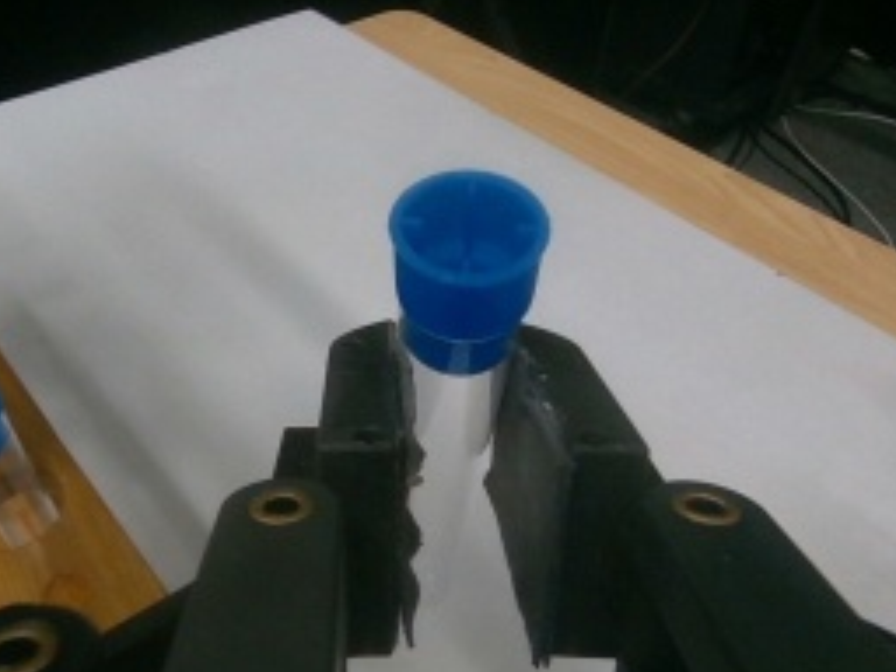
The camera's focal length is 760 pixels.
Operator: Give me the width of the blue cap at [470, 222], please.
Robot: 1.2 cm
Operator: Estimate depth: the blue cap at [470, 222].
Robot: 6.7 cm
